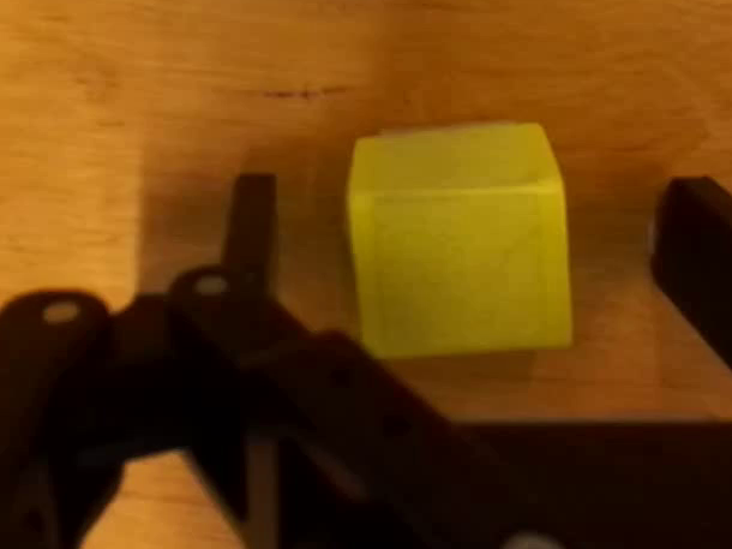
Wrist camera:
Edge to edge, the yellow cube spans 0.04 m.
